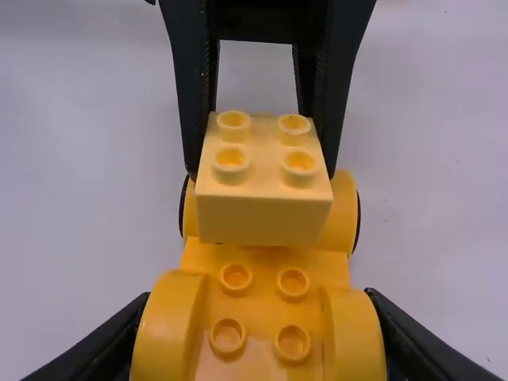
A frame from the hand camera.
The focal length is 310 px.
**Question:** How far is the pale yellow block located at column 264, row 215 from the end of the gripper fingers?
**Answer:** approximately 1.3in

